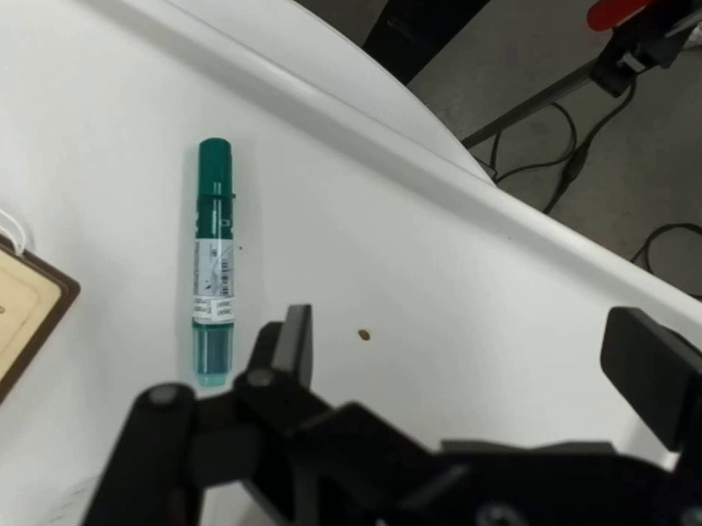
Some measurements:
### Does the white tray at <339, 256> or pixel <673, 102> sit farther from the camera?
Pixel <673, 102>

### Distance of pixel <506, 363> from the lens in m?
Approximately 0.3 meters

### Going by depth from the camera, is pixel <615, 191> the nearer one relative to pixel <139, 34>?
No

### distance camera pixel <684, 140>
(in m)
Approximately 1.3 meters

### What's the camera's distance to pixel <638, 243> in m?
Approximately 1.2 meters

